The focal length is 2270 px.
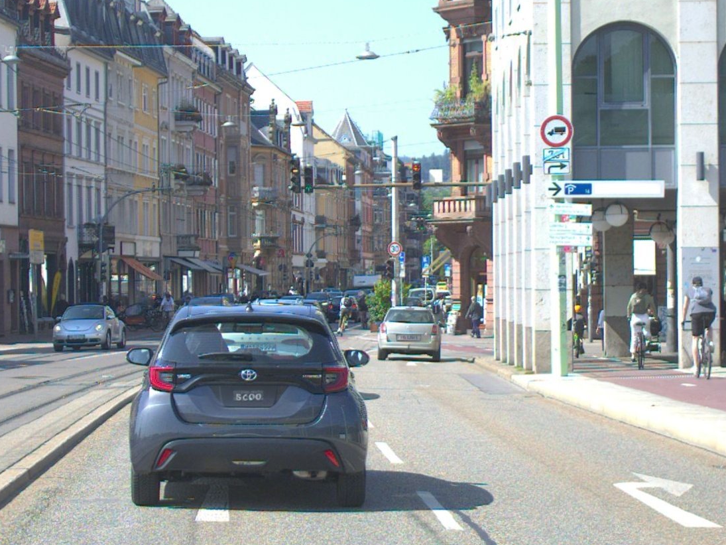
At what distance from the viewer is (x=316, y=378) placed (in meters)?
16.0

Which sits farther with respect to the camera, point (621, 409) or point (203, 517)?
point (621, 409)

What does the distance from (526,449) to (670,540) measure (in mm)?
8168

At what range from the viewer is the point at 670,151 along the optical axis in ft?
147

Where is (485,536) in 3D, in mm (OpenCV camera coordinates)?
(805, 1713, 14911)

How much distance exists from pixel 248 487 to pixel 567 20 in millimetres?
29705

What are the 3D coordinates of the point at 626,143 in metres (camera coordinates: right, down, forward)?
(5.15, -2.50, 44.81)

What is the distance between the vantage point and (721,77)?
44.5 meters

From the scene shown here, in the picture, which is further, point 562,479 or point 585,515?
point 562,479

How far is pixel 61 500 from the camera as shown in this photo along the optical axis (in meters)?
16.9

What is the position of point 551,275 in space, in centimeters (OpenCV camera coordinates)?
(392, 6, 4747)

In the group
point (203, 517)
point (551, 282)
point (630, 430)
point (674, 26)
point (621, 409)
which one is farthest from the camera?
point (551, 282)

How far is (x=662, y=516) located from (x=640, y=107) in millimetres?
29015

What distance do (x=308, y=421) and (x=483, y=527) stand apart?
151cm

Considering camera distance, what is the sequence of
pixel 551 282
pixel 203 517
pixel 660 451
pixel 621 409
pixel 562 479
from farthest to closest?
1. pixel 551 282
2. pixel 621 409
3. pixel 660 451
4. pixel 562 479
5. pixel 203 517

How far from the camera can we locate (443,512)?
1637cm

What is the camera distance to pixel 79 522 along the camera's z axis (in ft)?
51.0

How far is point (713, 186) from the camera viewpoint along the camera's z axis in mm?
44578

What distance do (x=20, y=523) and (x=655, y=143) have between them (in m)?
31.0

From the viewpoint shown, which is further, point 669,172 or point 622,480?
point 669,172

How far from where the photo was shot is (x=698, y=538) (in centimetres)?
1498

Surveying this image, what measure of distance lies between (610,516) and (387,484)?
8.81 ft

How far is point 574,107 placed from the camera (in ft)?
146
